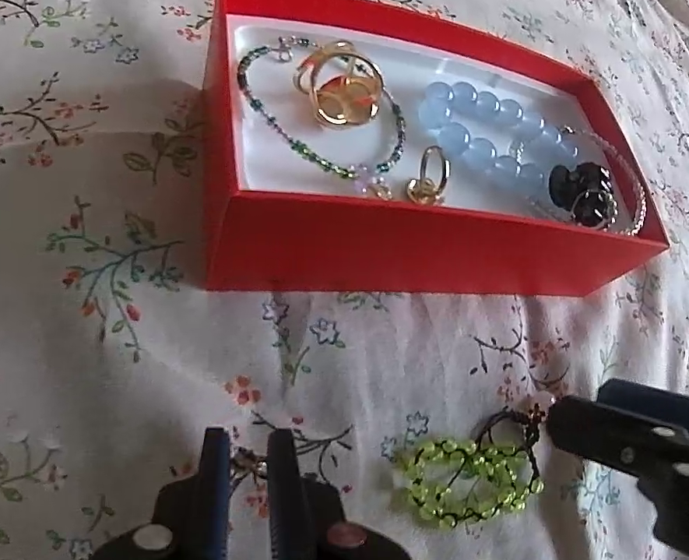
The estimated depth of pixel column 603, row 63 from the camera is 12.4 inches.
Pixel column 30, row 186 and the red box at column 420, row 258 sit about 5.3 inches from each other.
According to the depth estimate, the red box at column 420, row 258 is 5.9 inches from the camera.
